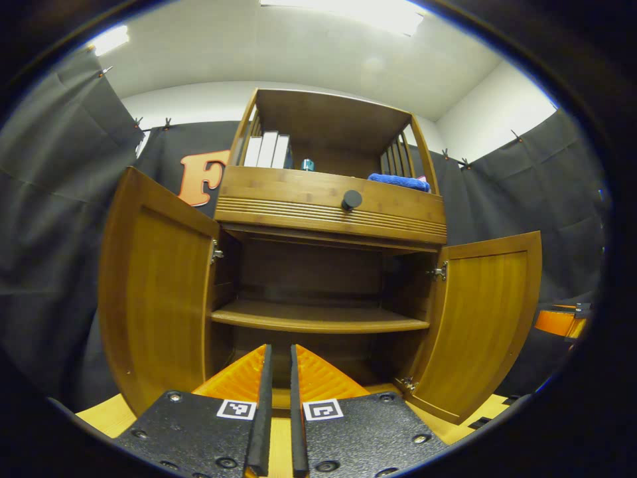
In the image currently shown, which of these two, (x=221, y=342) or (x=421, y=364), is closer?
(x=421, y=364)

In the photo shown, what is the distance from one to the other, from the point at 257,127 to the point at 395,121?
548 millimetres

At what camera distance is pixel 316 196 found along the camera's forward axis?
1.473ft

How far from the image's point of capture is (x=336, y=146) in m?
0.907

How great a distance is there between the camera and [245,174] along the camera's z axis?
440mm

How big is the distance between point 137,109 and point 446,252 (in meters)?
2.915

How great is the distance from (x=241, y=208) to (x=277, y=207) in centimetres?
7.4

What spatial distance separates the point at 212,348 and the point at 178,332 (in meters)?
0.190

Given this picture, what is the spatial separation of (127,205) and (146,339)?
18.2cm

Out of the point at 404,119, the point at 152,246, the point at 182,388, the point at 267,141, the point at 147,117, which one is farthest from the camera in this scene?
the point at 147,117

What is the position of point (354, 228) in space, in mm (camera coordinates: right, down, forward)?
(77, -26, 444)

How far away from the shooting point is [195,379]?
0.278 m

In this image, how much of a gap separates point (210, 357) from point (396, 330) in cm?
44.3

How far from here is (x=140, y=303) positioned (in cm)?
16.5

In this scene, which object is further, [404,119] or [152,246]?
[404,119]

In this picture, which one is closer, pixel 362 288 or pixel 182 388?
pixel 182 388

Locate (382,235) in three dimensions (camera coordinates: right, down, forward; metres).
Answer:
(0.140, -0.009, 0.449)

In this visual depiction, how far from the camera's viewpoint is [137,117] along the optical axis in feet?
2.369

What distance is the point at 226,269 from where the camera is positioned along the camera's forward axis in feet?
1.710

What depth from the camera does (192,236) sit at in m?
0.297

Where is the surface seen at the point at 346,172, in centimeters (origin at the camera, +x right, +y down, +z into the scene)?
(13.5, -33.9, 91.2)

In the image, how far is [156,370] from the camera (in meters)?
0.166

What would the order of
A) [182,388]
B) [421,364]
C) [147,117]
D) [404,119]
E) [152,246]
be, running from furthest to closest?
1. [147,117]
2. [404,119]
3. [421,364]
4. [182,388]
5. [152,246]
